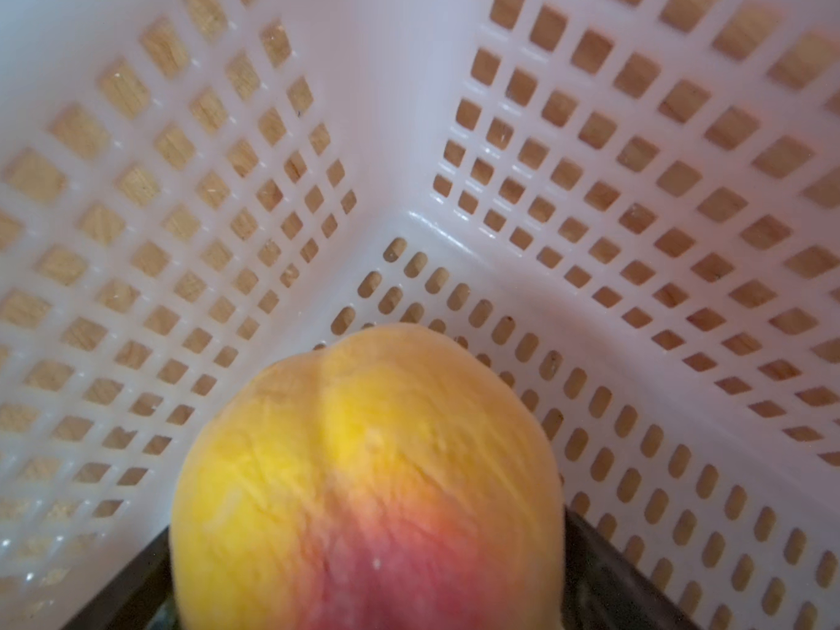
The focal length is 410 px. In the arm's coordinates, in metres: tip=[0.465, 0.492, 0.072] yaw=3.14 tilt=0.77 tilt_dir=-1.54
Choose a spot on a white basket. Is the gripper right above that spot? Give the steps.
White basket: at (636, 169)
Spot straight below the gripper: (379, 537)
Gap right in the image ≈ 0.062 m
Gap up in the image ≈ 0.077 m
Image right, in the arm's axes = (cos(yaw), sin(yaw)) = (cos(3.14), sin(3.14)) = (-1.000, 0.002)
Image up, in the arm's axes = (-sin(yaw), cos(yaw)) = (-0.002, -1.000)
Move = gap right × image right + gap up × image up = 0.062 × (-1.000, 0.002) + 0.077 × (-0.002, -1.000) = (-0.062, -0.077) m
New position = tip + move = (0.465, 0.492) + (-0.062, -0.077) = (0.403, 0.415) m
Length of the move = √((-0.062)² + (-0.077)²) = 0.099 m
Lined up (within 0.02 m)? 0.099 ≥ 0.02, so no
